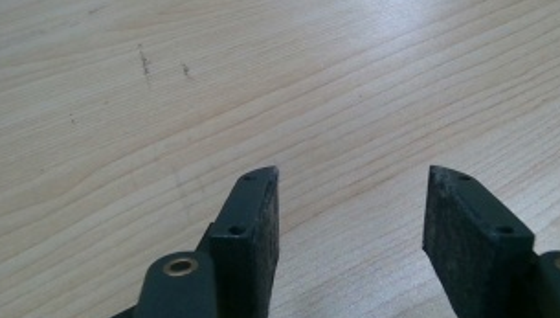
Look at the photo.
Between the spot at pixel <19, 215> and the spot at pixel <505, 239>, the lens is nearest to the spot at pixel <505, 239>.
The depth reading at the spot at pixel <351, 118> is 18.5 cm.
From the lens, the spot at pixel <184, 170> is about 18.2 cm away.
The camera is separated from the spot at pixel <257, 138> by 18.7 cm.
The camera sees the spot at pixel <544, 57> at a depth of 18.9 cm.
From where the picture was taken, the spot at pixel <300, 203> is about 16.3 cm away.
